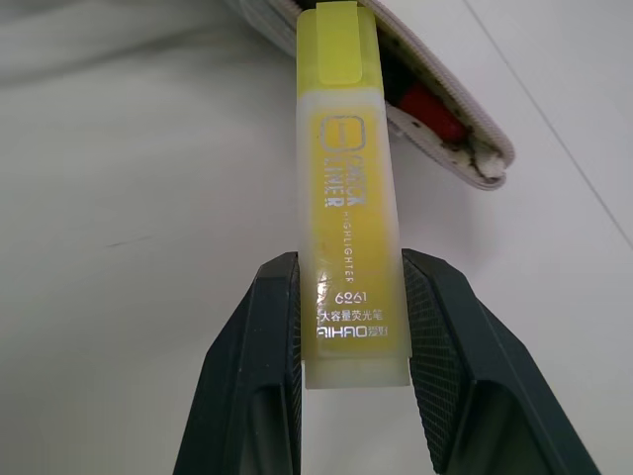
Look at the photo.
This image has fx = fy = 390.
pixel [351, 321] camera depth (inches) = 3.2
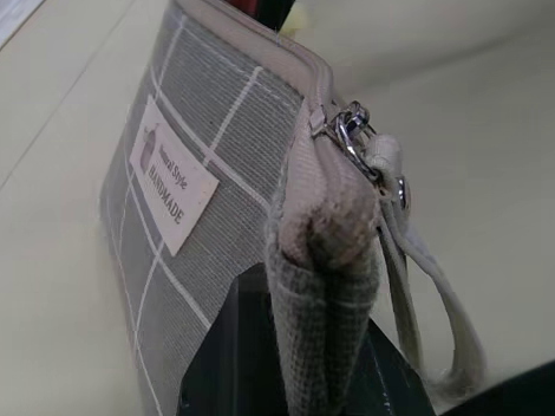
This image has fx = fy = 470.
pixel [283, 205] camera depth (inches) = 2.5
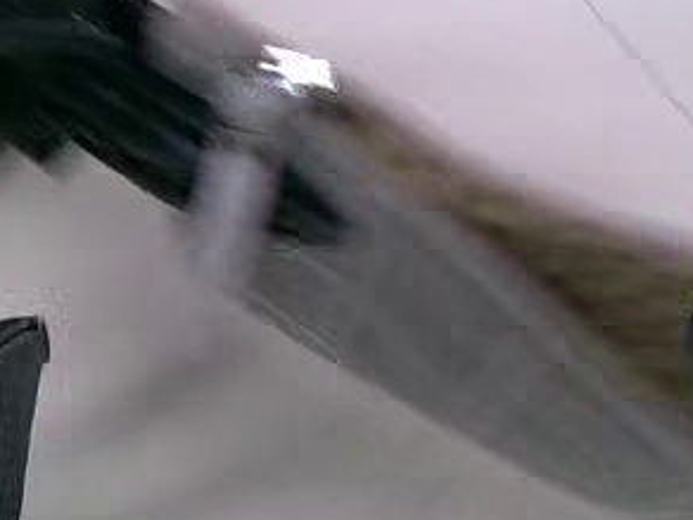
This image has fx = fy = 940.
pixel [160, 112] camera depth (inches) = 7.5
